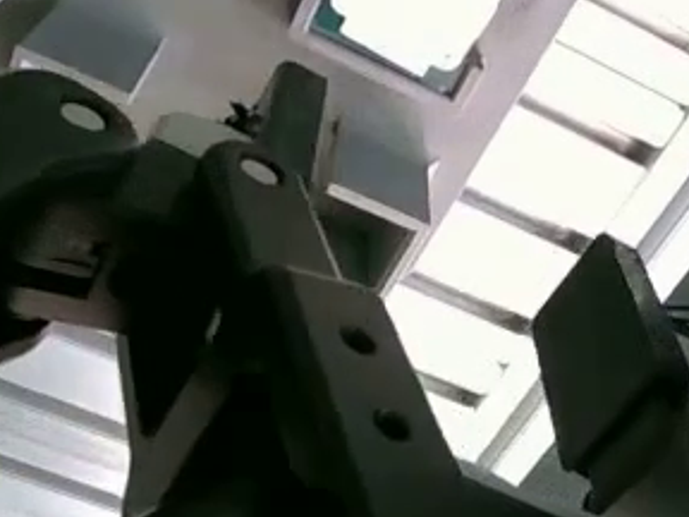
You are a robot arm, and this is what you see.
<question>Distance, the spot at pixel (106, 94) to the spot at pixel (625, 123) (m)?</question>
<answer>~0.165m.</answer>
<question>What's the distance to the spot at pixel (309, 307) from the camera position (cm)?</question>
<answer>~8.8cm.</answer>
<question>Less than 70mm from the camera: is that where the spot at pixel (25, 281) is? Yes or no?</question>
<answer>No.</answer>
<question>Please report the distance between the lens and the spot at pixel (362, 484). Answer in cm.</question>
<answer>~7.2cm.</answer>
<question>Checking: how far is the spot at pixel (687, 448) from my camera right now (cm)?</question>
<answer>~10.7cm.</answer>
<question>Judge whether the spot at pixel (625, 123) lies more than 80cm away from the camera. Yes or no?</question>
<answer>No.</answer>
